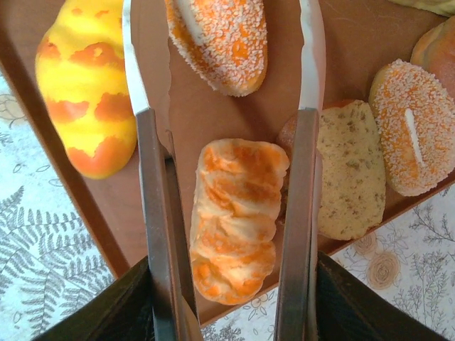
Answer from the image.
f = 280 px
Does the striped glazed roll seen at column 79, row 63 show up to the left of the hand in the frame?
Yes.
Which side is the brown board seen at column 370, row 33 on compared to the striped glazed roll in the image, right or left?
Right.
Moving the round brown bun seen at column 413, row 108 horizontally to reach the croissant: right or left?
Left.
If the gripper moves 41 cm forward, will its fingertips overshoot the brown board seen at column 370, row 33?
Yes.
